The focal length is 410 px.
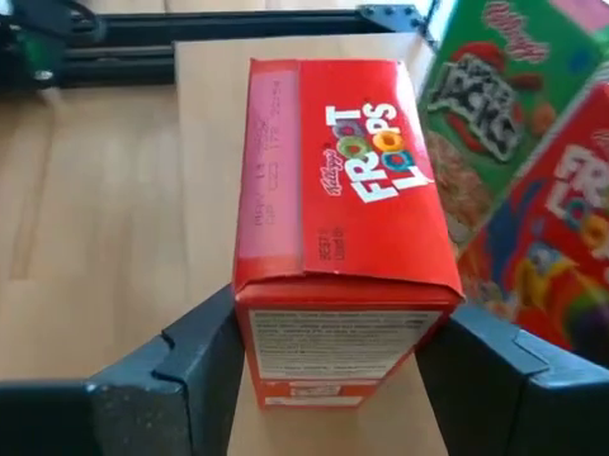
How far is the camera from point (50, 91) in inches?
12.68

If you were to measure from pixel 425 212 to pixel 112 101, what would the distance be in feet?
1.049

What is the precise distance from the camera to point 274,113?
0.310 feet

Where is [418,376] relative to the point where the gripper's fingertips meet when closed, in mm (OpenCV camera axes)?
(44, 49, 79)

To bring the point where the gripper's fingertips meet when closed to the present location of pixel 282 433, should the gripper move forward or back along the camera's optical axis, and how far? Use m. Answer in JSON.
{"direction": "forward", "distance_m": 0.061}

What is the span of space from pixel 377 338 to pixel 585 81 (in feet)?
0.377

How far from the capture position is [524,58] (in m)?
0.155

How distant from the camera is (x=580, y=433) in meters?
0.051

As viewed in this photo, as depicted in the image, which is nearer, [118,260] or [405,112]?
[405,112]

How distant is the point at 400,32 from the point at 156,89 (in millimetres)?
219

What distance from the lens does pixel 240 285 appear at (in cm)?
7.3

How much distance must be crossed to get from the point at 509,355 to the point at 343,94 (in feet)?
0.215

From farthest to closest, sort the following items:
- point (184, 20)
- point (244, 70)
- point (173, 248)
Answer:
1. point (184, 20)
2. point (244, 70)
3. point (173, 248)

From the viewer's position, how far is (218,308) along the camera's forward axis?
3.38 inches

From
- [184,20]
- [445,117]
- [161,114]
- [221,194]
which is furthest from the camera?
[184,20]

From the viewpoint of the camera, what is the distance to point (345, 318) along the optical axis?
79mm

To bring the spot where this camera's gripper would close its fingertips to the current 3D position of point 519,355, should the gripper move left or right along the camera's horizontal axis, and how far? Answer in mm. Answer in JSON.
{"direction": "right", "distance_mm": 27}

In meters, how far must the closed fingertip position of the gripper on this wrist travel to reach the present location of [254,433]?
0.094

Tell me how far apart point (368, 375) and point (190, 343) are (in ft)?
0.210

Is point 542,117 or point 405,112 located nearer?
point 405,112

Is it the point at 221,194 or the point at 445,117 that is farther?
the point at 221,194

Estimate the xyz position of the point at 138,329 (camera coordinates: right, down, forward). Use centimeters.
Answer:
(-9.4, 5.8, 23.1)

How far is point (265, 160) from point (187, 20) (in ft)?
1.084

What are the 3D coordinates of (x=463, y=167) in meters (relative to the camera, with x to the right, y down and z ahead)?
(0.078, -0.030, 0.203)

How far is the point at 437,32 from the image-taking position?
34.4cm

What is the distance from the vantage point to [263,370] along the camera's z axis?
111mm

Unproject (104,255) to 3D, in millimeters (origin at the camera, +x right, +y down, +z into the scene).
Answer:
(-126, 17, 254)
